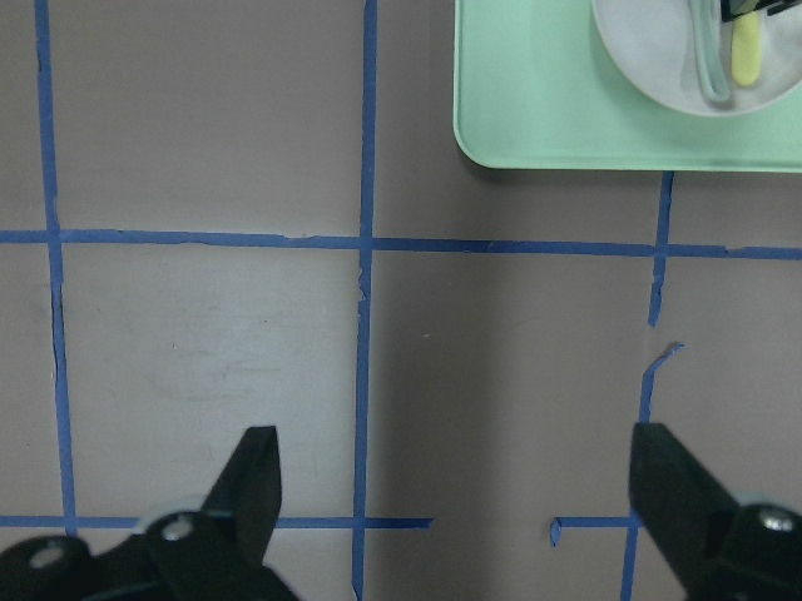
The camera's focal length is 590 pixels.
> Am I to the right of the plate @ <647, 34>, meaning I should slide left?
No.
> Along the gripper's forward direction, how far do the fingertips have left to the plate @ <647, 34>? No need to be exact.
Around 0.32 metres.
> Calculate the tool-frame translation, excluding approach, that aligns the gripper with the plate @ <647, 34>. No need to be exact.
0.16 metres to the right, 0.17 metres up.
